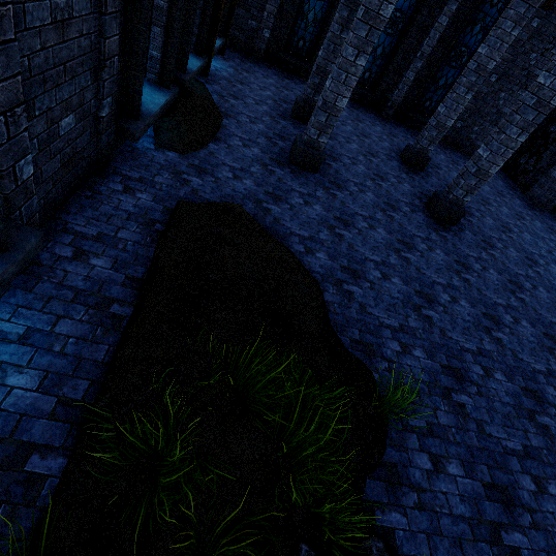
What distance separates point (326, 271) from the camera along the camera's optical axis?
5420mm

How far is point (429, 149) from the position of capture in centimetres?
1036

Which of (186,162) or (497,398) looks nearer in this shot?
(497,398)

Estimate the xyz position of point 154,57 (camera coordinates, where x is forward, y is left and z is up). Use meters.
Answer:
(5.88, 2.28, 4.09)

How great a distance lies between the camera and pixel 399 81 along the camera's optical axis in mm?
13313

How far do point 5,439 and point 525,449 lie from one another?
18.9 ft

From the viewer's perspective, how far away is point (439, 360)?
5.02 meters

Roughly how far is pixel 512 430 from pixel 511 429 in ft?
0.05

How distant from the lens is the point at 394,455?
12.2 feet

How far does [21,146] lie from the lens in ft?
9.58

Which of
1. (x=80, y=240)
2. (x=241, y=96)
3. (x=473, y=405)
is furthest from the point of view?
(x=241, y=96)

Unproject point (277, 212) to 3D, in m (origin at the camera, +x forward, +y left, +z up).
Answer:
(6.05, 0.01, 1.23)

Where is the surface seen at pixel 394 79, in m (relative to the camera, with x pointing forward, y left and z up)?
(13.31, -4.81, 8.27)

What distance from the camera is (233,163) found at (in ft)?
21.7

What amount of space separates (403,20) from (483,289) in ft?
37.0

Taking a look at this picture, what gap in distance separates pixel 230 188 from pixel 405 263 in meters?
3.68

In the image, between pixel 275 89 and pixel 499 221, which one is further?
pixel 275 89

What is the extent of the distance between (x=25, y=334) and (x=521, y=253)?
1104 cm

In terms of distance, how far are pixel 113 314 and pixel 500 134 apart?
27.5ft

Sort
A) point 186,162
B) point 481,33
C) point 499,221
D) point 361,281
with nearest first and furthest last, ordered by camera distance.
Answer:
1. point 361,281
2. point 186,162
3. point 499,221
4. point 481,33

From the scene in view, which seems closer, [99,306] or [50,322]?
[50,322]

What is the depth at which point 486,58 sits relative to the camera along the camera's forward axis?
28.1ft

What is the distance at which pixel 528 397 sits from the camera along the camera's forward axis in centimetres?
522
